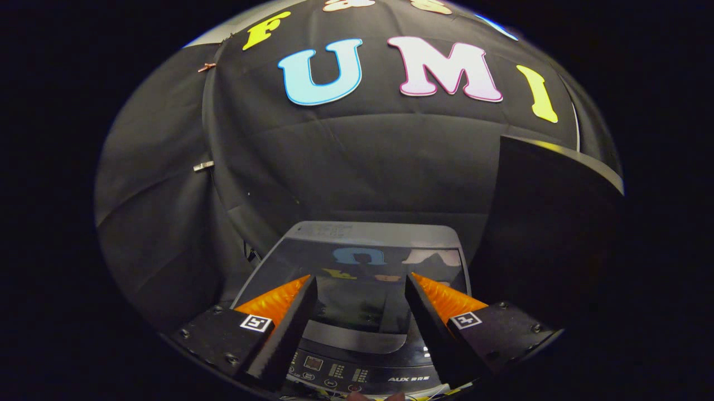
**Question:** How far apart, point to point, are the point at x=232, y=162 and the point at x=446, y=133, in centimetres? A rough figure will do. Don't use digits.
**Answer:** Ninety-two centimetres.

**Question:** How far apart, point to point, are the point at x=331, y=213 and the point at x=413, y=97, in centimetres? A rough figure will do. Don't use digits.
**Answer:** Fifty-six centimetres.

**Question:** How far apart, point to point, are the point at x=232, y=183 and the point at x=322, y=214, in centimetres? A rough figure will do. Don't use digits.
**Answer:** Fifty-three centimetres.

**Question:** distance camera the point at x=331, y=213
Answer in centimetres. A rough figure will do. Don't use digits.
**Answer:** Seventy-one centimetres.

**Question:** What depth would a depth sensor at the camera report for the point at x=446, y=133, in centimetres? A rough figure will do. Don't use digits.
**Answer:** Forty-eight centimetres.

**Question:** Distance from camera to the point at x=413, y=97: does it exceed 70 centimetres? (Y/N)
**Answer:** N.

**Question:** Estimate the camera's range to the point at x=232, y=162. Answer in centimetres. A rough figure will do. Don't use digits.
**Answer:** Seventy centimetres.

